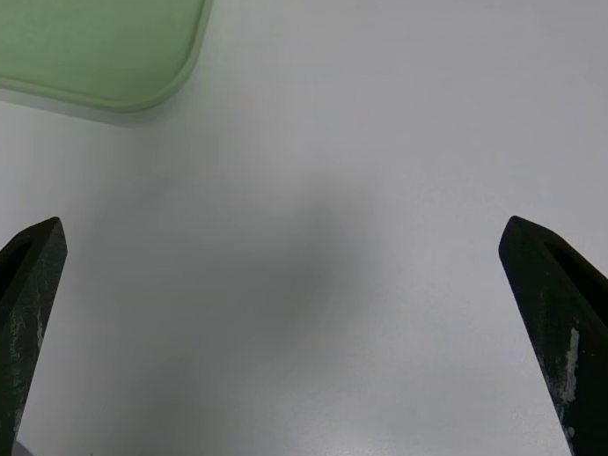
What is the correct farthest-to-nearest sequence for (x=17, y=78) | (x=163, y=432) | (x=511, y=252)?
(x=17, y=78)
(x=163, y=432)
(x=511, y=252)

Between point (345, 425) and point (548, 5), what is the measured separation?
20.2 centimetres

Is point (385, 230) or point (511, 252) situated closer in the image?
point (511, 252)

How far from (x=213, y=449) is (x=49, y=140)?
15.1 centimetres

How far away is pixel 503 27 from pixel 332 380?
6.71 inches

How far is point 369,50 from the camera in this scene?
0.261 m

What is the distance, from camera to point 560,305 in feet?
0.330

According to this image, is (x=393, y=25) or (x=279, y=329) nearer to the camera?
(x=279, y=329)

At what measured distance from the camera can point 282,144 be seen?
0.250m

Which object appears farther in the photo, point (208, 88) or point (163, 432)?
point (208, 88)

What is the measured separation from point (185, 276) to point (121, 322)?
33 millimetres

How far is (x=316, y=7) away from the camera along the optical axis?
0.862 feet

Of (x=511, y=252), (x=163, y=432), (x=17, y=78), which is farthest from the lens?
(x=17, y=78)

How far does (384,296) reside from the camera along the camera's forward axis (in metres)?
0.242

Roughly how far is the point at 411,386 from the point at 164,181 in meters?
0.134

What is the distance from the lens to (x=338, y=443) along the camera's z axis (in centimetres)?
23.0

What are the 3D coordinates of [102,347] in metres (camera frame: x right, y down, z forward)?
(-0.085, 0.050, 0.230)

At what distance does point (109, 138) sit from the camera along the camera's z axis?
245 millimetres

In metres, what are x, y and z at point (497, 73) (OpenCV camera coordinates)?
(0.082, -0.066, 0.263)

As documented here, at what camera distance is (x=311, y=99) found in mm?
255

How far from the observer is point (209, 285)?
0.238m

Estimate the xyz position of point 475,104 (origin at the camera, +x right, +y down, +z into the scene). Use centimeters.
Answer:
(7.2, -5.3, 26.0)
